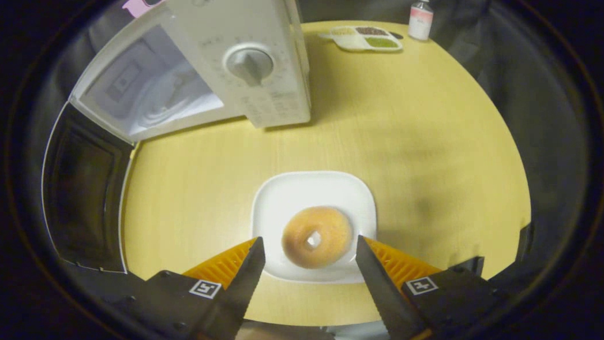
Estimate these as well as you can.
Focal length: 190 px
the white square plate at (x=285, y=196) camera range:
0.23 m
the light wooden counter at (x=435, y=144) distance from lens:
0.21 m
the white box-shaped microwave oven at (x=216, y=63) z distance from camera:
0.13 m
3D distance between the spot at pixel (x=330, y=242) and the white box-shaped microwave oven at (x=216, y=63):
0.23 m
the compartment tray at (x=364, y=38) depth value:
0.30 m
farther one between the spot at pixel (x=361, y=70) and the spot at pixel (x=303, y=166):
the spot at pixel (x=361, y=70)
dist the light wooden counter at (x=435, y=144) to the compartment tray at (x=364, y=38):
0.32 m
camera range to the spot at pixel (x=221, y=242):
0.22 m
